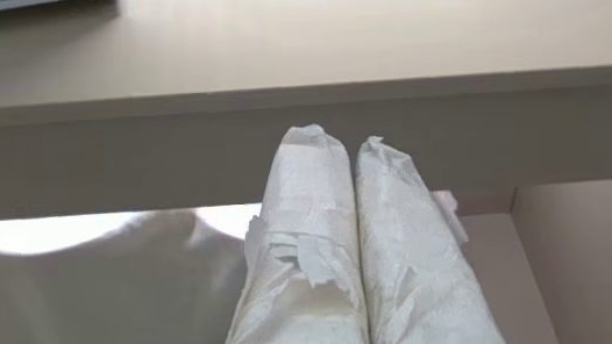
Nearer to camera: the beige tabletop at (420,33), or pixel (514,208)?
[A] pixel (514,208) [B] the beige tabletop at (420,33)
B
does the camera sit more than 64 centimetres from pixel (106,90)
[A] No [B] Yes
A
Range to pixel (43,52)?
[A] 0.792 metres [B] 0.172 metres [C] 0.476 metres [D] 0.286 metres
C
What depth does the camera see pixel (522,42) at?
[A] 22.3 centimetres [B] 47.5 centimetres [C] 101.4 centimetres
B
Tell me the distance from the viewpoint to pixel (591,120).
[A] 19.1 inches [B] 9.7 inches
A
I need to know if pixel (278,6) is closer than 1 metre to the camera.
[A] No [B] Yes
B
